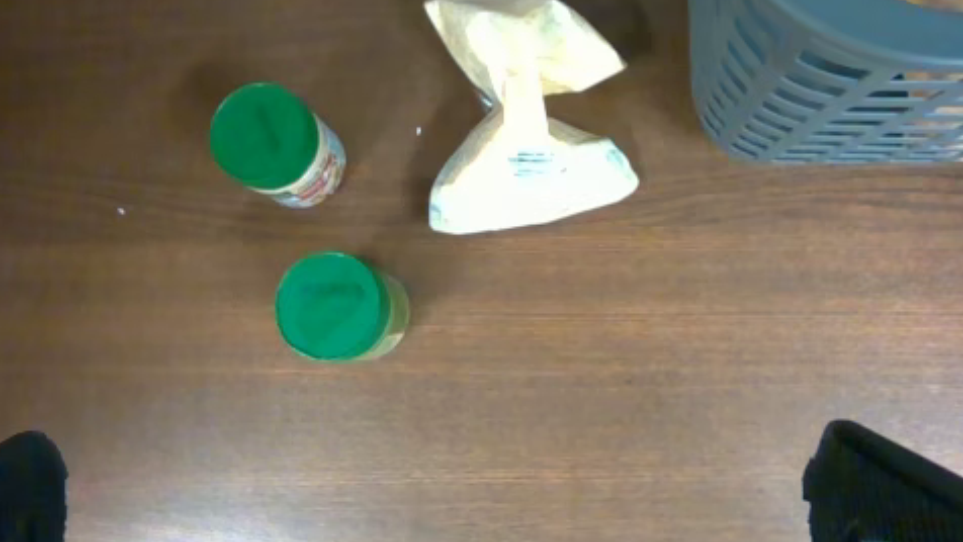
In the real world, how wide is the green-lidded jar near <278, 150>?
6.3 centimetres
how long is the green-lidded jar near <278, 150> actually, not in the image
9.3 centimetres
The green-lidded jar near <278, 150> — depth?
41.5 centimetres
